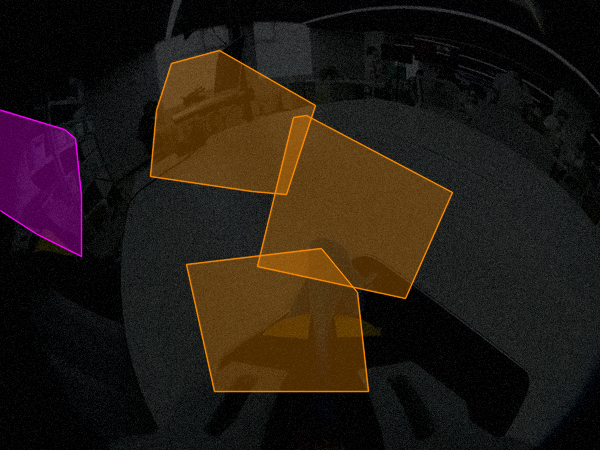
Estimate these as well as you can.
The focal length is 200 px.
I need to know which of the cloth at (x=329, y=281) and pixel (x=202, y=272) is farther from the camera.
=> Pixel (x=202, y=272)
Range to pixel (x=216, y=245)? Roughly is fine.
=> 19 centimeters
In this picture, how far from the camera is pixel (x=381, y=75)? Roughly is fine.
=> 296 centimeters
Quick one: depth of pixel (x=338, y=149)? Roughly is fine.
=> 34 centimeters
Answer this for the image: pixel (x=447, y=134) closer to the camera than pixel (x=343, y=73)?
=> Yes
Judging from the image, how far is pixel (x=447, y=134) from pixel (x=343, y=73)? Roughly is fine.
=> 576 centimeters
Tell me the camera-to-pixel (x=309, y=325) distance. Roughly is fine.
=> 9 centimeters
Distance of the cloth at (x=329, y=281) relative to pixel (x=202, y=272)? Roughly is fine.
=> 13 centimeters
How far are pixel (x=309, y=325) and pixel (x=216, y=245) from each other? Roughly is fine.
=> 15 centimeters
